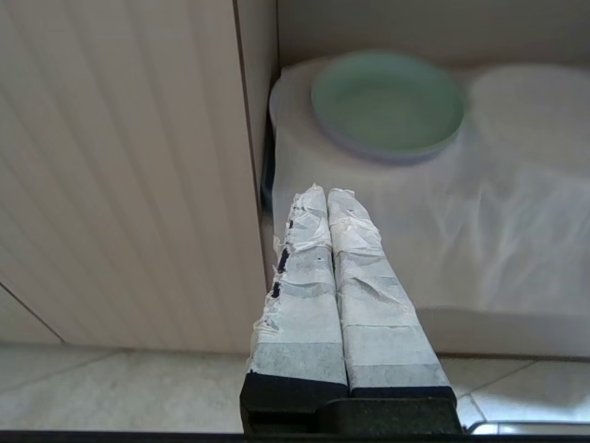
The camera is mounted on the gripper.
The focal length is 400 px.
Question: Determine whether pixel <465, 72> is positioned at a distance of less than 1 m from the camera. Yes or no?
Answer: Yes

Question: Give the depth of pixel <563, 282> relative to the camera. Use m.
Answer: The camera is 0.498 m from pixel <563, 282>.

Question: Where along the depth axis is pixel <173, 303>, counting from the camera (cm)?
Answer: Estimated at 58.4 cm.

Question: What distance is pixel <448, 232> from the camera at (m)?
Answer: The depth is 0.460 m.

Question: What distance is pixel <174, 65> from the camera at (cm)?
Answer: Depth: 29.4 cm.

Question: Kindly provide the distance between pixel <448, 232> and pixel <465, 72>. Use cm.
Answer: I'd say 27.5 cm.

